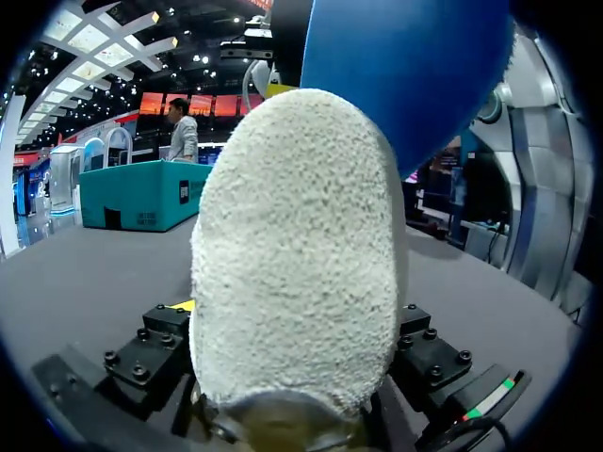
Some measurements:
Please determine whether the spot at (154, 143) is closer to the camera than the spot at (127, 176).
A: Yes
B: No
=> B
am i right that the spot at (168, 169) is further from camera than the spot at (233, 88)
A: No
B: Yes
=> A
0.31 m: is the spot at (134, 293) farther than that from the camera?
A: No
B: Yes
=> A
